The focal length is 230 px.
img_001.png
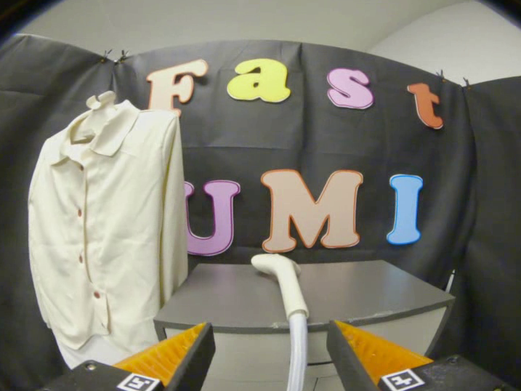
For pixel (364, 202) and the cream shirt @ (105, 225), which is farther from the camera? Of pixel (364, 202) and the cream shirt @ (105, 225), the more distant from the viewpoint is pixel (364, 202).
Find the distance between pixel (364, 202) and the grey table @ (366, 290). The segment joining pixel (364, 202) and the grey table @ (366, 290) has a length of 43.3 centimeters.
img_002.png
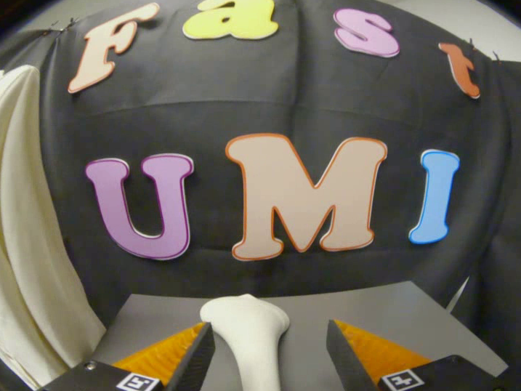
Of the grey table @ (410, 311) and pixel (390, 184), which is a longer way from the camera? Seen from the camera, of the grey table @ (410, 311) and pixel (390, 184) the further one is pixel (390, 184).
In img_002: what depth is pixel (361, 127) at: Pixel (361, 127) is at a depth of 45.7 centimeters.
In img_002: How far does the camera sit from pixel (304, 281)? The camera sees pixel (304, 281) at a depth of 53.4 centimeters.
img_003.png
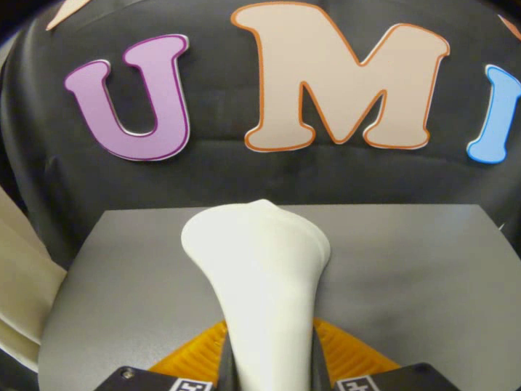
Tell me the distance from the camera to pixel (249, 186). In camera coordinates, pixel (249, 186) has a depth of 44.8 centimeters.
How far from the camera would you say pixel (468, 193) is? The z-distance from the camera to pixel (468, 193) is 40.6 centimeters.
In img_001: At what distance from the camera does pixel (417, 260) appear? Pixel (417, 260) lies at roughly 72.8 centimeters from the camera.
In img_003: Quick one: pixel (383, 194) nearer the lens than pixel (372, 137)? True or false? False
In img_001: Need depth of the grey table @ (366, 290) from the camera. Relative to the camera, the grey table @ (366, 290) sits at a depth of 39.5 centimeters.
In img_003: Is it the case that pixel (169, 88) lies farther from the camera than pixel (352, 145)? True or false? False
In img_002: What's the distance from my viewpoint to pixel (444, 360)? The distance from the camera to pixel (444, 360) is 4.8 centimeters.
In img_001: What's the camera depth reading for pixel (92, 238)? The picture puts pixel (92, 238) at a depth of 35.8 centimeters.
